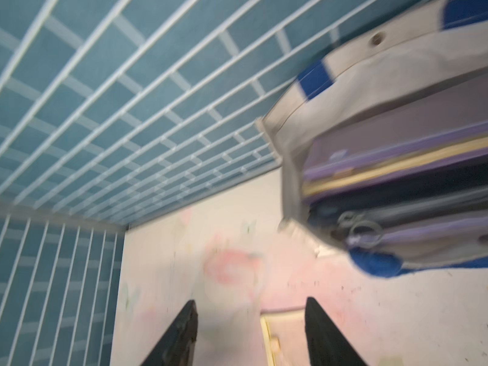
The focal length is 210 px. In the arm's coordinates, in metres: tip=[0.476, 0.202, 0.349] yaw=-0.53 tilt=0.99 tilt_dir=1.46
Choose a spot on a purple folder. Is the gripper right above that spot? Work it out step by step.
Purple folder: at (366, 141)
Where the gripper would land: (346, 291)
Gap right in the picture ≈ 0.069 m
Gap up in the picture ≈ 0.148 m
Picture right, in the arm's axes = (cos(yaw), sin(yaw)) = (cos(-0.53), sin(-0.53)) = (0.863, -0.506)
Picture up, in the arm's axes = (-sin(yaw), cos(yaw)) = (0.506, 0.863)
Move = gap right × picture right + gap up × picture up = 0.069 × (0.863, -0.506) + 0.148 × (0.506, 0.863) = (0.134, 0.093) m
New position = tip + move = (0.476, 0.202) + (0.134, 0.093) = (0.610, 0.295) m
Distance to move = √(0.134² + 0.093²) = 0.163 m
Lined up (within 0.02 m)? 0.163 ≥ 0.02, so no
